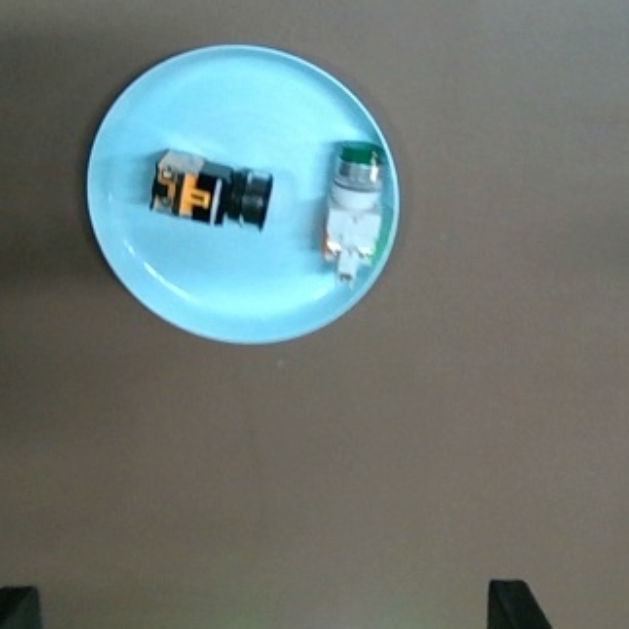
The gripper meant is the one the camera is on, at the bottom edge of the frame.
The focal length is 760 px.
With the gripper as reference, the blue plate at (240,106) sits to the left.
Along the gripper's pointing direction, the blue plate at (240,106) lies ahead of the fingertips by 29 centimetres.
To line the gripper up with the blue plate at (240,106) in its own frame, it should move 4 centimetres left and 16 centimetres up.
